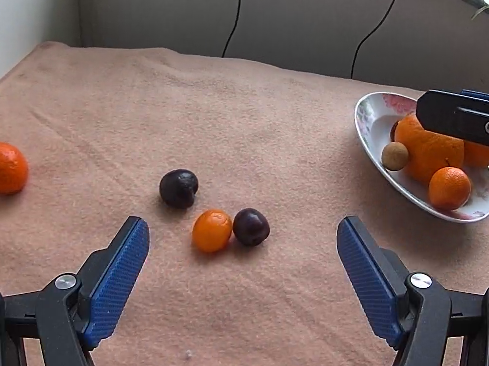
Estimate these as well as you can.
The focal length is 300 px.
To set a cup at the far left of the pair in the image, next to which object should it go, the dark plum or the brown longan?
The dark plum
To put the small tangerine at (450, 187) dead centre, is aiming the camera a bit more to the left the correct fix?
No
With only rightward moves allowed in the camera's view, which of the dark plum or the brown longan should be moved to close the gap between them?
The dark plum
Which way should the wrist camera pan, right or left, to push the floral plate at (367, 114) out of the image soonest?
Left
